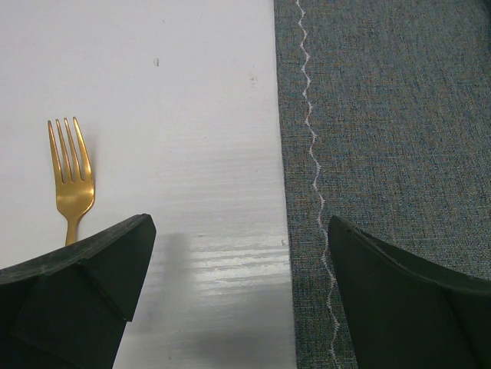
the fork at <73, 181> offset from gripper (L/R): left 11.2 cm
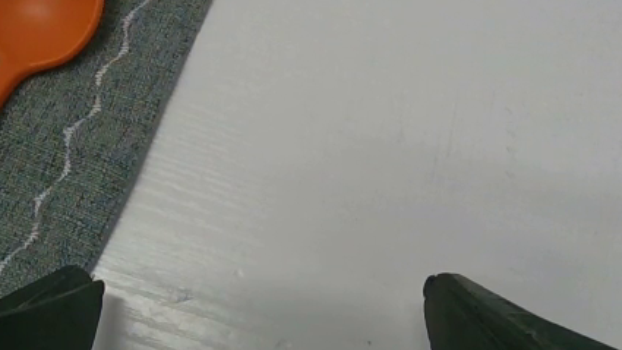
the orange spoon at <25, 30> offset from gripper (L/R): left 7.5 cm
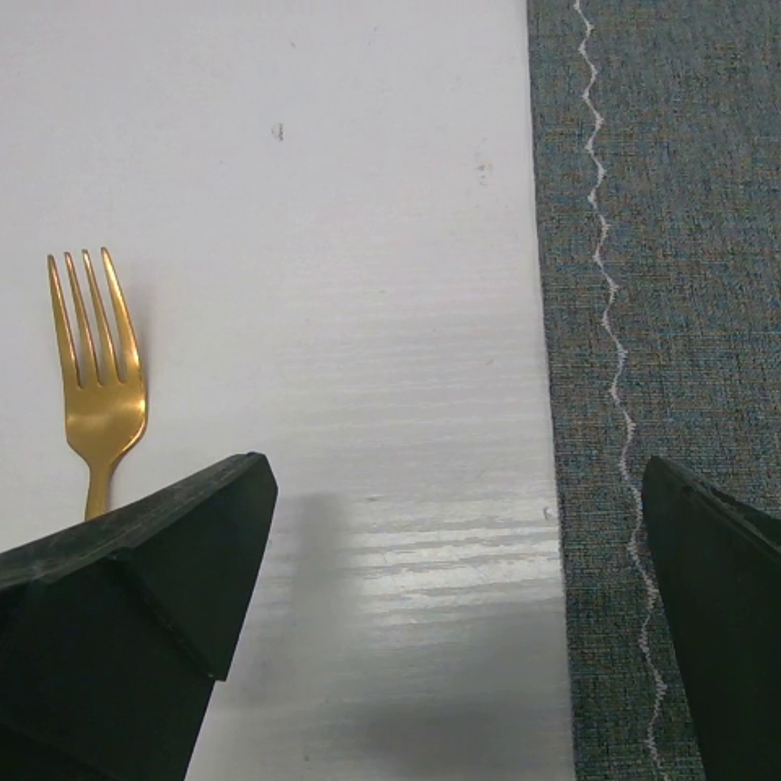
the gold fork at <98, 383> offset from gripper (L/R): left 11.3 cm
